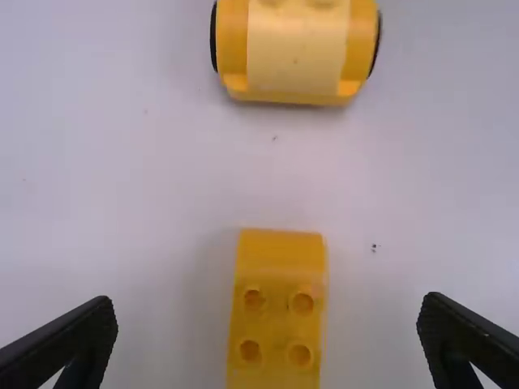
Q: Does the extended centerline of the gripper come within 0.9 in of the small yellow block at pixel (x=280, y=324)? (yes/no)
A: Yes.
